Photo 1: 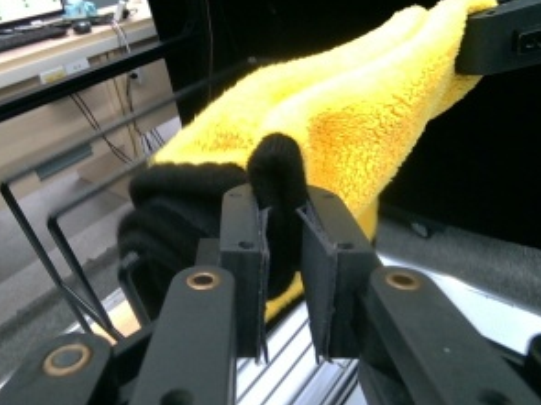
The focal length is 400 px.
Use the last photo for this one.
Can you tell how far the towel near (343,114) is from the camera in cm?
I'd estimate 14.7 centimeters.
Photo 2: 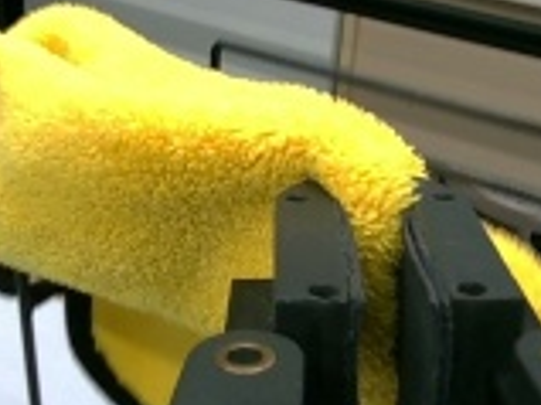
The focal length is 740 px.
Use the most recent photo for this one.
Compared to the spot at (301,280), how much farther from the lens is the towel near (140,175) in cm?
The towel near (140,175) is 6.4 centimeters farther back.
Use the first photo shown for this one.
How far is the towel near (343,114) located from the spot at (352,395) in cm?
Roughly 28.8 centimeters.
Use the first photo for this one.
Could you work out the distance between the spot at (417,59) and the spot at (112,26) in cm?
It comes to 144.5 centimeters.
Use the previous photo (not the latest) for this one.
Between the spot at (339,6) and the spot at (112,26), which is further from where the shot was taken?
the spot at (112,26)
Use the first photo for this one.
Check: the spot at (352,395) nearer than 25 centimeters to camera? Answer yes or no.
No
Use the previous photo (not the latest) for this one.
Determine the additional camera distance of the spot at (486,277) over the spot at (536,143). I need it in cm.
About 17.0 centimeters.
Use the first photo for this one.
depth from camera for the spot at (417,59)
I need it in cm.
Its depth is about 15.4 centimeters.
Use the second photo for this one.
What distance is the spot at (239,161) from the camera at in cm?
Estimated at 13.2 centimeters.
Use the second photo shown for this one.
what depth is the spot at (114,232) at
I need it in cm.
Maybe 15.9 centimeters.
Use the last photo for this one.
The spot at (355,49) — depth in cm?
About 152.1 centimeters from the camera.
